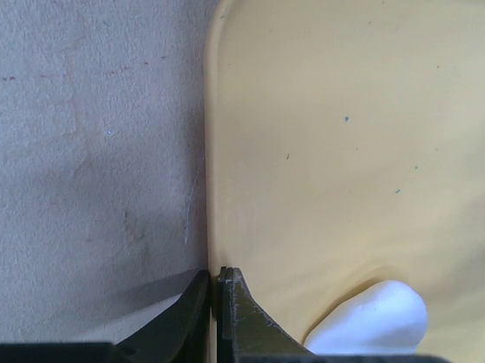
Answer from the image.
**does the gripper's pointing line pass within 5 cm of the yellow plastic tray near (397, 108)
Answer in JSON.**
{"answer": false}

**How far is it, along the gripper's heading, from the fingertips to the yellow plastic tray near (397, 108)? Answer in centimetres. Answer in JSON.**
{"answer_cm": 6.1}

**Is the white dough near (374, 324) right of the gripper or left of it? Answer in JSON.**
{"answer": "right"}

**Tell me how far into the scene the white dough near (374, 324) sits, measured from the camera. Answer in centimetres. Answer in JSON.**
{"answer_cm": 18.7}

